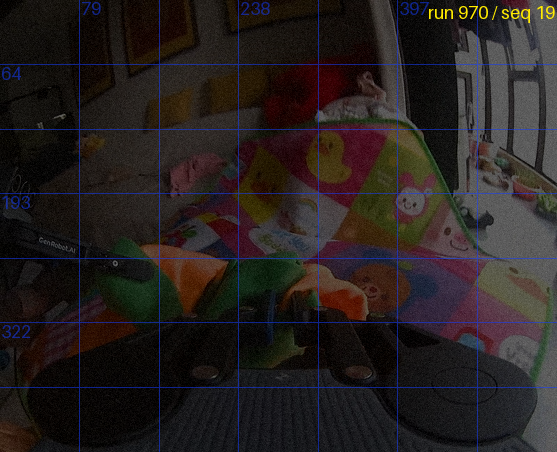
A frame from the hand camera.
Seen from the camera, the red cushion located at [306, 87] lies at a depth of 0.965 m.
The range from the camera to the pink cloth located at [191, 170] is 1.093 m.
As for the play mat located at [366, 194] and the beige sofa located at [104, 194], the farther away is the beige sofa.
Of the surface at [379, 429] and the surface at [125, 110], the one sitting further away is the surface at [125, 110].
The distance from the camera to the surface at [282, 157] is 0.702 m.
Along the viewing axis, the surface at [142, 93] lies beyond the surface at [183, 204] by 0.609 m.
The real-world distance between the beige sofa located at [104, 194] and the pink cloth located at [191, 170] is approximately 0.746 m.
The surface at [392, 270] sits 0.337 m from the camera.
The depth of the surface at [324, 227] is 0.659 m.
